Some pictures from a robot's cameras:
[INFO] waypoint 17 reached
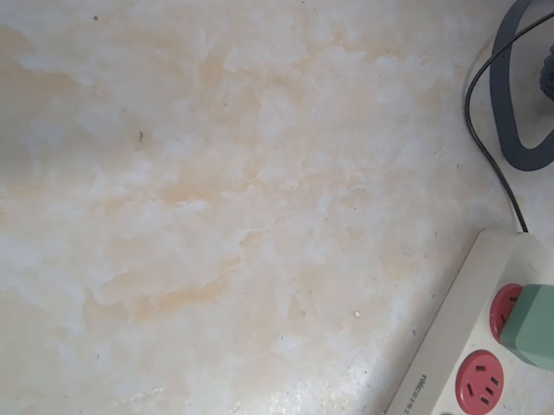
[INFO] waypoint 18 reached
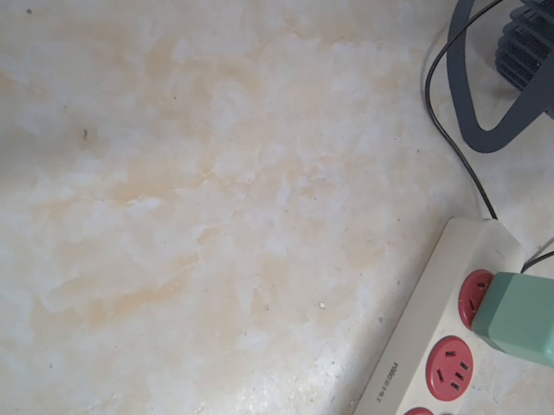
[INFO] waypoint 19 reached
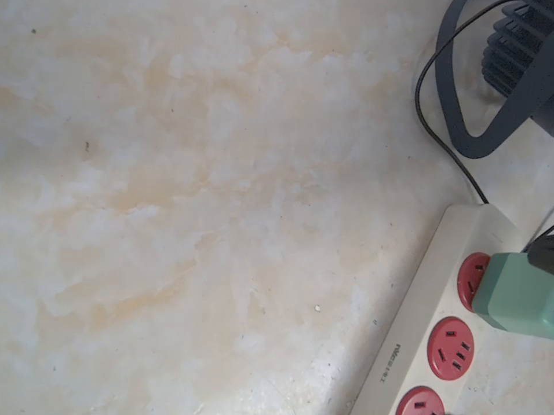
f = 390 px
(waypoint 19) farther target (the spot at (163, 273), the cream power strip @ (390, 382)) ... the cream power strip @ (390, 382)
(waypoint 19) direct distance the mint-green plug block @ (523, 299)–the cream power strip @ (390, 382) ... 8.5 cm
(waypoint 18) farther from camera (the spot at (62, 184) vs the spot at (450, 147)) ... the spot at (450, 147)
